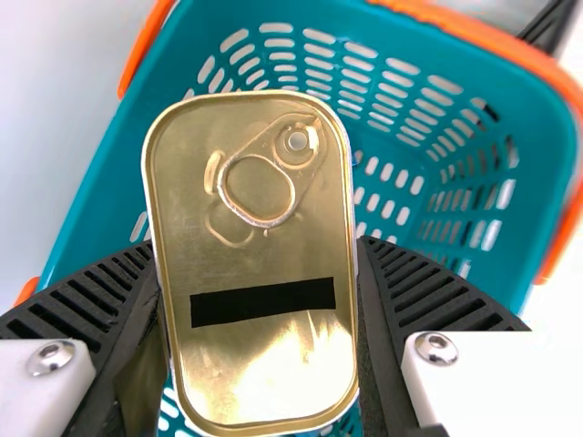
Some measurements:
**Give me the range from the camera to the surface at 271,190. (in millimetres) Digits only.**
101

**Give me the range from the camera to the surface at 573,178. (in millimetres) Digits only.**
189

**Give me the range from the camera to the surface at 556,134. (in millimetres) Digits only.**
205

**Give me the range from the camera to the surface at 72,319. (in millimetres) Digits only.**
79

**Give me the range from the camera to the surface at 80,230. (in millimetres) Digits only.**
220

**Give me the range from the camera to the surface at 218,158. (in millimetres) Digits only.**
99

